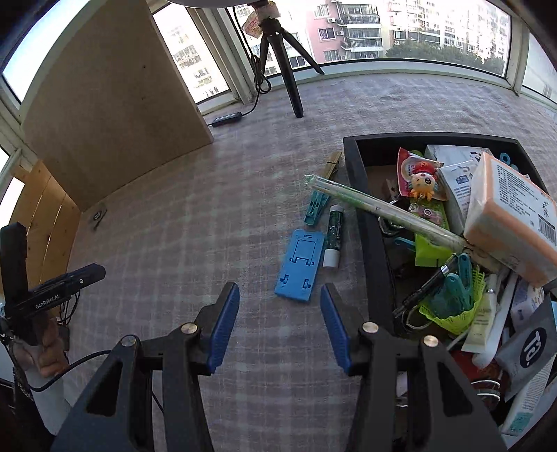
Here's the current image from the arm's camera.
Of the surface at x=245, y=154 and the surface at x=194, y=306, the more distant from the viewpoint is the surface at x=245, y=154.
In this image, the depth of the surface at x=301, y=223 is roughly 9.6 inches.
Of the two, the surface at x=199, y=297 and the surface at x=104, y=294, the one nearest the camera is the surface at x=199, y=297.
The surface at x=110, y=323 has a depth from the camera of 10.3 inches.
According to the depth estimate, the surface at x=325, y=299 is 4.1 inches from the camera.
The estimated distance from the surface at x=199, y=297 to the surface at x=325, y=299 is 7.3 inches.
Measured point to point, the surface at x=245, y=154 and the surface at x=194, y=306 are 9.3 inches apart.
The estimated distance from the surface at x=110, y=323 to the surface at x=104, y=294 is 2.6 inches.
